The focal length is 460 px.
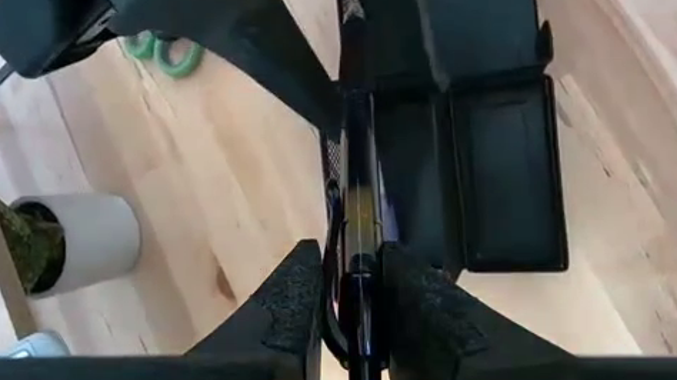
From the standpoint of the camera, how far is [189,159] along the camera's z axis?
357 millimetres

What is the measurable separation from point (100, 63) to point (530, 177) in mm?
350

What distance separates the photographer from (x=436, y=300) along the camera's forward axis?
76 mm

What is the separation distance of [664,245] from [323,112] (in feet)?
0.718

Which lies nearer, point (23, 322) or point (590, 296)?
point (23, 322)

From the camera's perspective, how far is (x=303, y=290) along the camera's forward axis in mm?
78

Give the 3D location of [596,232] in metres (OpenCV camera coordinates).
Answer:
(0.145, 0.024, 0.270)

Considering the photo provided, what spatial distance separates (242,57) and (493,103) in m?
0.187

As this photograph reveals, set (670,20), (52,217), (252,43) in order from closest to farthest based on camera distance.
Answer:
(252,43) → (670,20) → (52,217)

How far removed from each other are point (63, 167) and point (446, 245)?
1.115 ft

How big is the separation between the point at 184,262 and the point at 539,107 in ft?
0.901

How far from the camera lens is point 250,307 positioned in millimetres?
71

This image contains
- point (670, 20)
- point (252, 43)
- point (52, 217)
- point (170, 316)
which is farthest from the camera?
point (170, 316)

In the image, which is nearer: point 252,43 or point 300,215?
point 252,43

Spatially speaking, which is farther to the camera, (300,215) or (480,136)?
(300,215)

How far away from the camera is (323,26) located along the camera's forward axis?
0.318 metres

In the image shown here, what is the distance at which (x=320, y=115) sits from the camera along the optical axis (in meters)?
0.149

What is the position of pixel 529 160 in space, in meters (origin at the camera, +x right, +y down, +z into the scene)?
(0.111, -0.017, 0.278)

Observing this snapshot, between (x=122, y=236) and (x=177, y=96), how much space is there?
119mm

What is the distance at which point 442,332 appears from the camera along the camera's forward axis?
66mm

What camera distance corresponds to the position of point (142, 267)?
375 millimetres

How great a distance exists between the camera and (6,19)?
0.138 m

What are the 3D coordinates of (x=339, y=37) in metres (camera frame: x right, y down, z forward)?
(0.000, -0.103, 0.312)
